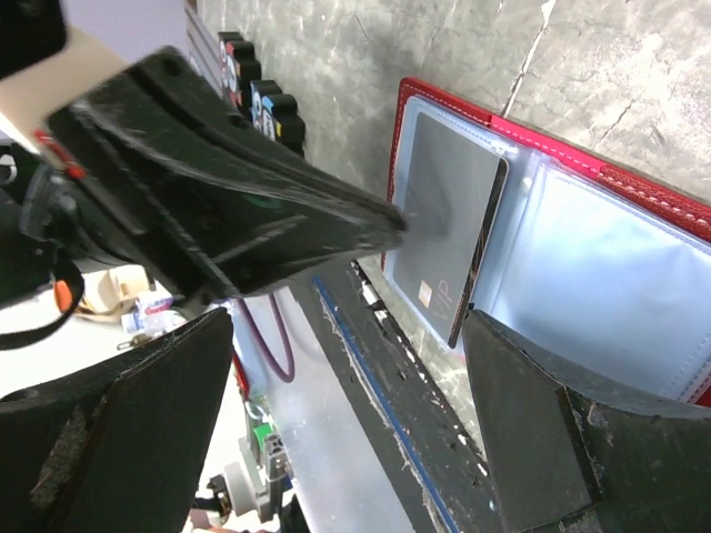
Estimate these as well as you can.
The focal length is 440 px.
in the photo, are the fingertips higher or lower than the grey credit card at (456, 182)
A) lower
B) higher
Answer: A
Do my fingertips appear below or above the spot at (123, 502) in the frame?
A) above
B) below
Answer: A
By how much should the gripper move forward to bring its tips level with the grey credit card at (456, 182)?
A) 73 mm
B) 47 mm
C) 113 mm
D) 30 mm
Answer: B
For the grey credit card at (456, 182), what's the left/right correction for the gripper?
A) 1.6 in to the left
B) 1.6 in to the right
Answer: B
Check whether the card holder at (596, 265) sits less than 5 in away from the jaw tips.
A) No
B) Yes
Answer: B
